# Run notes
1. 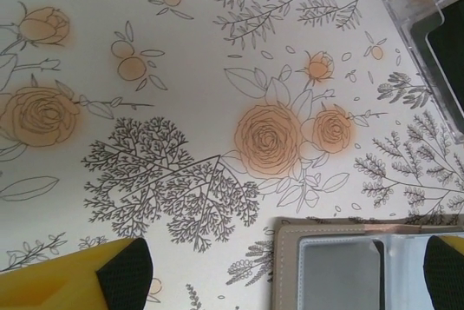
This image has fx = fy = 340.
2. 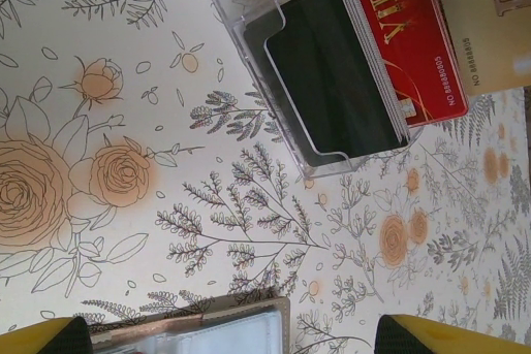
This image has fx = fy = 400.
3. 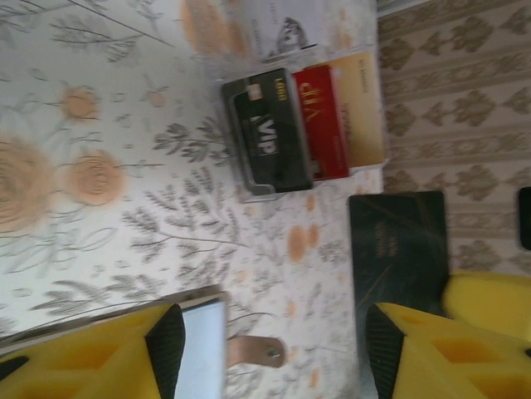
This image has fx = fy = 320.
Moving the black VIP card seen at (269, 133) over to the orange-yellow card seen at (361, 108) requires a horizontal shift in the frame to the right.
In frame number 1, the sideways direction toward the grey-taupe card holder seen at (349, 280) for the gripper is right.
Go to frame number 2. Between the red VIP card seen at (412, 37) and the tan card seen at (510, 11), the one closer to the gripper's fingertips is the red VIP card.
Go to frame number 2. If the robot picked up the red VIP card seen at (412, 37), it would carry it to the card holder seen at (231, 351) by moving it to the left in the frame.
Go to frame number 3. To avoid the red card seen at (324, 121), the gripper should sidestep left.
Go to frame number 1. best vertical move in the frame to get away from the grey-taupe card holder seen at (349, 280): up
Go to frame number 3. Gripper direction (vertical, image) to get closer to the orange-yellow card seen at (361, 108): up.
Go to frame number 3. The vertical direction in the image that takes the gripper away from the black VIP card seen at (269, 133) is down.
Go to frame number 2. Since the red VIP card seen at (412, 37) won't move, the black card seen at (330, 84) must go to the right in the image to meet it.
